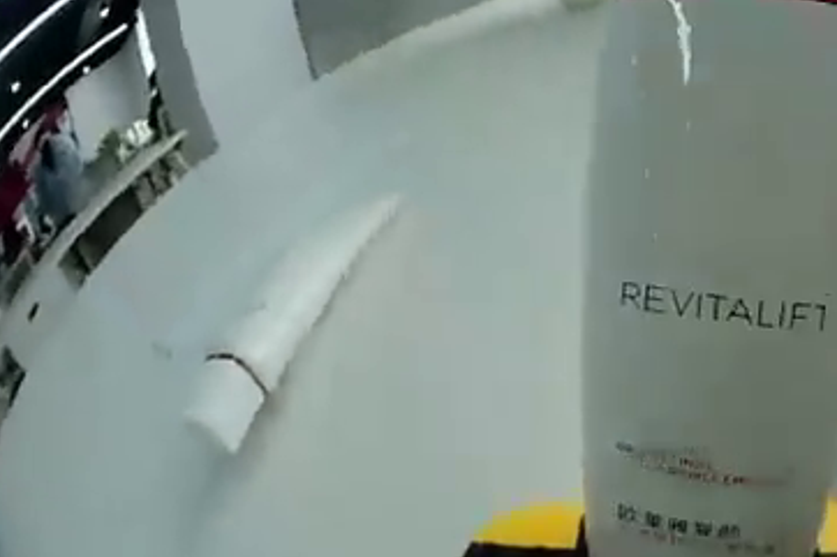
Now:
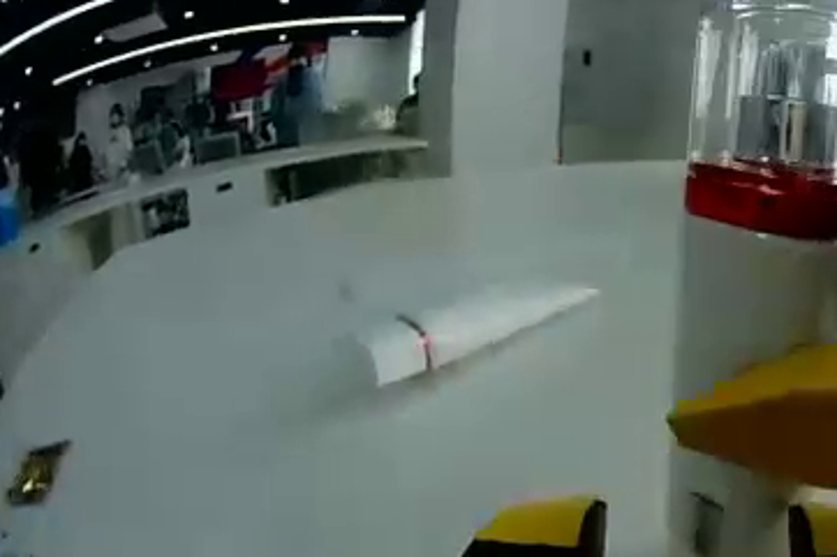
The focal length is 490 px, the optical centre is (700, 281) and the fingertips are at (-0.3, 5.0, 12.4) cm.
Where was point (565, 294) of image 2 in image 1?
[366, 220]
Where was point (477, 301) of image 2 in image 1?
[283, 284]
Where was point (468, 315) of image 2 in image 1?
[280, 308]
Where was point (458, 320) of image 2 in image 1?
[272, 319]
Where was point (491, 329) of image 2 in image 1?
[306, 306]
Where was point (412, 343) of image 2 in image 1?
[239, 380]
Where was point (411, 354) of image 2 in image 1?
[244, 394]
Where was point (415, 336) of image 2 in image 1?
[237, 369]
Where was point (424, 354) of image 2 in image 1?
[255, 384]
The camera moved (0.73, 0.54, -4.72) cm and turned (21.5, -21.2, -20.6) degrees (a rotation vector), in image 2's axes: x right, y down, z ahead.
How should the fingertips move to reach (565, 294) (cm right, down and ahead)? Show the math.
Match in image 1: (366, 220)
Lens distortion: too large to triangulate
Estimated depth: about 34.6 cm
Right of the camera: about -9.8 cm
Down from the camera: about 1.0 cm
Offset = (right, down, depth) - fingertips = (-9.8, 1.0, 34.6) - (-0.3, 5.0, 12.4) = (-9.5, -4.0, 22.2) cm
If I closed now, would that point be between the fingertips? no
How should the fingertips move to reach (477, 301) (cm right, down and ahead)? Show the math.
Match in image 1: (283, 284)
Lens distortion: too large to triangulate
Estimated depth: about 28.5 cm
Right of the camera: about -14.0 cm
Down from the camera: about 1.3 cm
Offset = (right, down, depth) - fingertips = (-14.0, 1.3, 28.5) - (-0.3, 5.0, 12.4) = (-13.7, -3.7, 16.1) cm
If I closed now, would that point be between the fingertips? no
